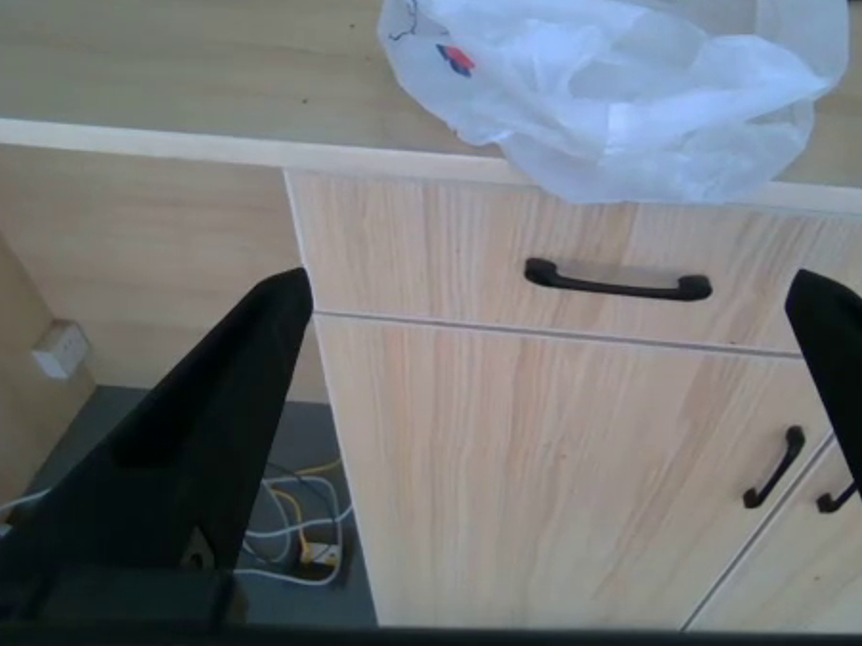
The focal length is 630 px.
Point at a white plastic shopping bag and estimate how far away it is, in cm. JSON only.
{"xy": [622, 54], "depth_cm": 30.3}
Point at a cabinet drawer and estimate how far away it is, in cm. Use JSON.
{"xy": [471, 243], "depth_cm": 42.1}
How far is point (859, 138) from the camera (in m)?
0.416
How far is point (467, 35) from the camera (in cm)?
31.1
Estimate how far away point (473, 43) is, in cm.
31.0
